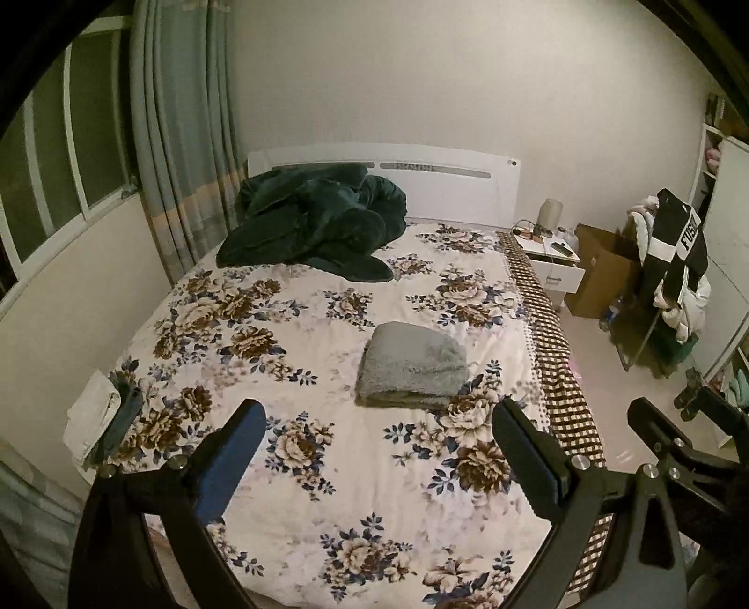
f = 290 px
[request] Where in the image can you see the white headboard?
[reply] (449,187)
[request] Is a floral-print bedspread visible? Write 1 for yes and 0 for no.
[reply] 1
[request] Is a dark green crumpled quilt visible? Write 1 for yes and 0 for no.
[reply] 1
